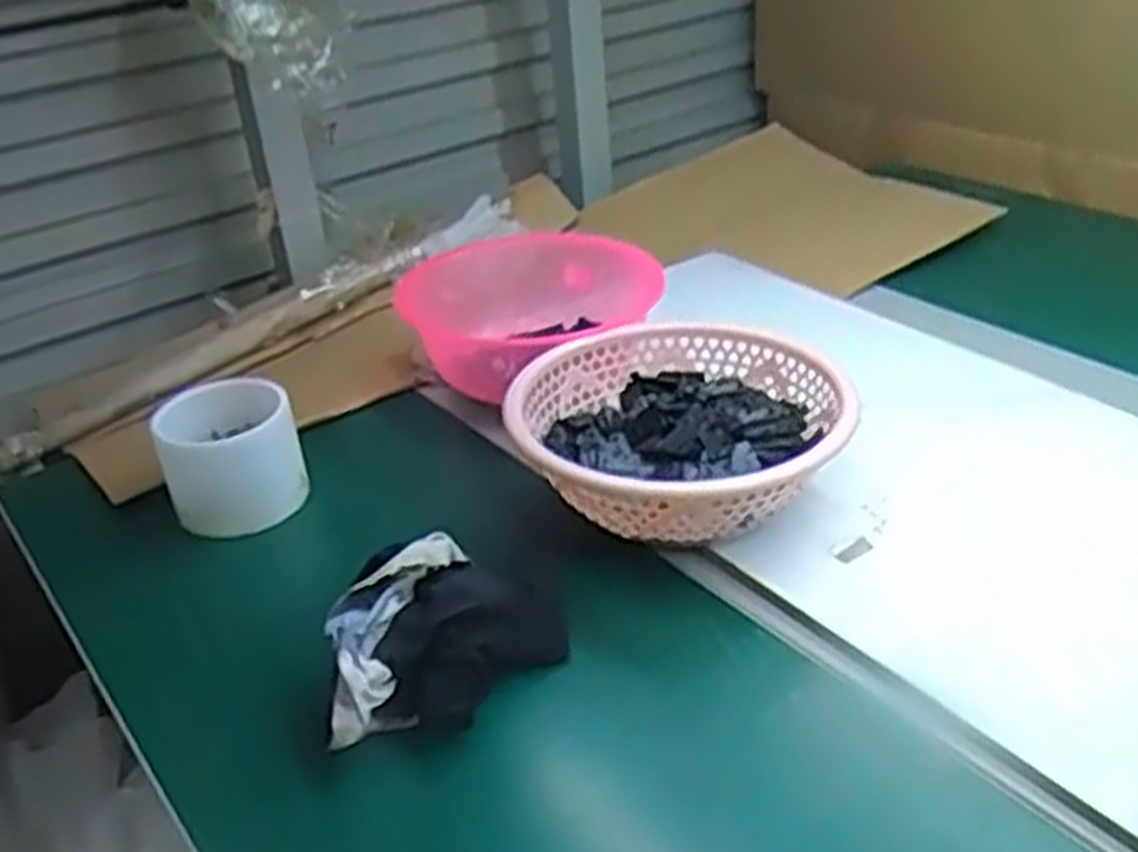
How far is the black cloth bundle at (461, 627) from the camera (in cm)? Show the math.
Edge pixels: (325, 634), (567, 634)
Actual size ≈ 12.8 cm
Apparent size = 567 − 325 = 242 px
Focal length ≈ 1100 px
Depth = focal length × actual size ÷ apparent size = 1100 × 12.8 ÷ 242 = 58.2 cm
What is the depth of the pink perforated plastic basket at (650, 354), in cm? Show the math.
Edge pixels: (501, 415), (860, 415)
Actual size ≈ 22.4 cm
Apparent size = 860 − 501 = 359 px
Depth = focal length × actual size ÷ apparent size = 1100 × 22.4 ÷ 359 = 68.6 cm
